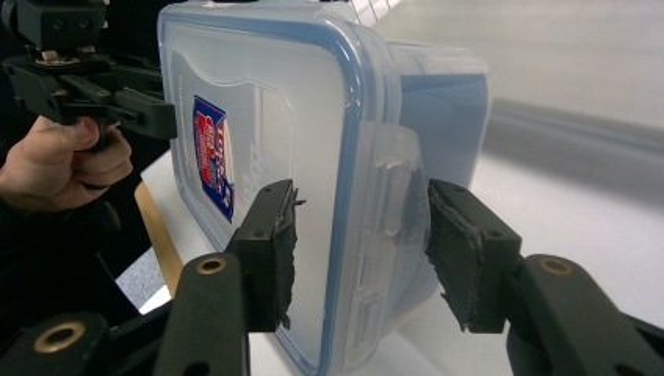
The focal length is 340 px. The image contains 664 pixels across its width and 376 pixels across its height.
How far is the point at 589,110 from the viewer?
0.212m

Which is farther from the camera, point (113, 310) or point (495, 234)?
point (113, 310)

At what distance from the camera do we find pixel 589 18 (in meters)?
0.264

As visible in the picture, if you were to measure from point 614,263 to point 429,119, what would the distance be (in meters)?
0.145

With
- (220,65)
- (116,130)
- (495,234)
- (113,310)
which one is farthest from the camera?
(113,310)

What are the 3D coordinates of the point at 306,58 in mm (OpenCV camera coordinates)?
(-7, -35, 93)

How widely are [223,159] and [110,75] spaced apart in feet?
0.444

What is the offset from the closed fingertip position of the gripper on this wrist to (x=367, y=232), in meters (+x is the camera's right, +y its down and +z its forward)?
(0.001, 0.006, -0.018)

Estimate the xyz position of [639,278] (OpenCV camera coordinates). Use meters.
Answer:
(0.148, 0.043, 0.162)

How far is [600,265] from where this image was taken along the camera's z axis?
172mm

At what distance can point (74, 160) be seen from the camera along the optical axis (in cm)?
27.0

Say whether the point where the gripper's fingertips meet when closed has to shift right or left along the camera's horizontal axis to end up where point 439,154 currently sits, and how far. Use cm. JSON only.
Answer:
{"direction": "right", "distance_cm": 2.7}

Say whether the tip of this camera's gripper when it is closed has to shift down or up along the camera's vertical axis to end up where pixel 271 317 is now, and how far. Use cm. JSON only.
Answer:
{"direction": "down", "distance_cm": 2.2}

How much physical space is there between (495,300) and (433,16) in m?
0.374

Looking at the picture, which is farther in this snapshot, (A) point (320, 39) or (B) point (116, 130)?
(B) point (116, 130)

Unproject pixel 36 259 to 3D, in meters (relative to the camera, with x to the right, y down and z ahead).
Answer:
(-0.284, 0.069, 0.325)

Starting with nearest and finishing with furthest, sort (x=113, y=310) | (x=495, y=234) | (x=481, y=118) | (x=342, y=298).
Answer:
(x=495, y=234), (x=342, y=298), (x=481, y=118), (x=113, y=310)

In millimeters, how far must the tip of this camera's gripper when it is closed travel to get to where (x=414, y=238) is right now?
22

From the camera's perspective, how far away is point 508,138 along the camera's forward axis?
245 millimetres

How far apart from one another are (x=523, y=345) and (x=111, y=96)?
0.790ft

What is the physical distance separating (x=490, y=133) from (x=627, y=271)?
0.124 meters

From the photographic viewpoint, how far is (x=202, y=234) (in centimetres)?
32.9

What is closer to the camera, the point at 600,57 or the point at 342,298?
the point at 342,298

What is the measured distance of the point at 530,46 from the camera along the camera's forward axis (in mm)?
274

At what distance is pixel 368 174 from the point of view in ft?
0.288

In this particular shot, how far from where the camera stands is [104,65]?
0.249m

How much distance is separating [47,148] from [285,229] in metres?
0.255
